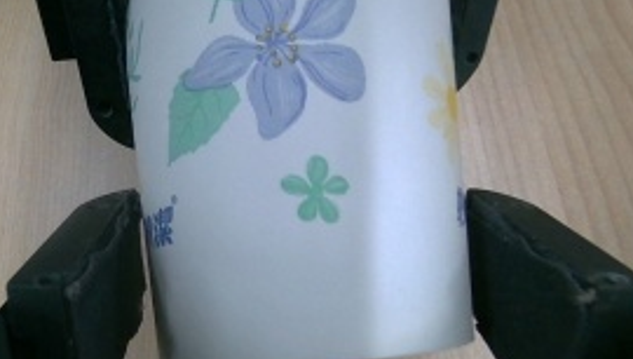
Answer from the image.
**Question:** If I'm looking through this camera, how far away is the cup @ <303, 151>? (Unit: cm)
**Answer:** 6.2 centimeters.

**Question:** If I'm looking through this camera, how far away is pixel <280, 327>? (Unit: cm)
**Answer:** 6.3 centimeters.

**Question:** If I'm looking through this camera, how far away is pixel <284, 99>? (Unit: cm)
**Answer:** 6.3 centimeters.

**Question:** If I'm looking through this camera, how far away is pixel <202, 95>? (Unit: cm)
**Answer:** 6.4 centimeters.

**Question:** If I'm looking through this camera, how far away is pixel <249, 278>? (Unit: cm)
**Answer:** 6.2 centimeters.

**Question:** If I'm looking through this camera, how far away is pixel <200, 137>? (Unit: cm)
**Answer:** 6.4 centimeters.

